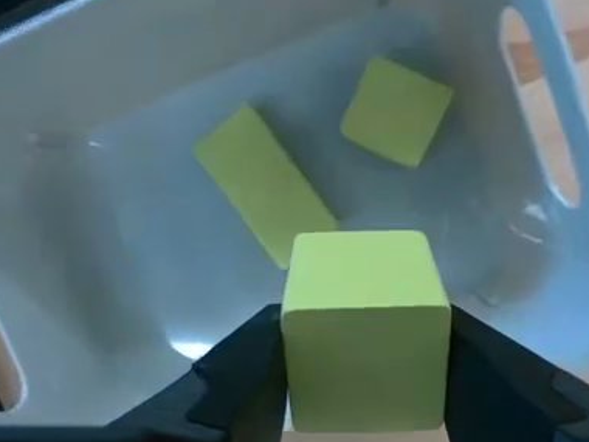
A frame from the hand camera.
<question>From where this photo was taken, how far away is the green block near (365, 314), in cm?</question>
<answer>9 cm.</answer>
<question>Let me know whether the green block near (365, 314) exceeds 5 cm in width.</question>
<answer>No.</answer>
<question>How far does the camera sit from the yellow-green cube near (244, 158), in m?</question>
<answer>0.19 m.</answer>
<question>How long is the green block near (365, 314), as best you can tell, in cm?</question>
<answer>4 cm.</answer>
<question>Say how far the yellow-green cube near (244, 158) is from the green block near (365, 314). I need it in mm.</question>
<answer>117 mm.</answer>
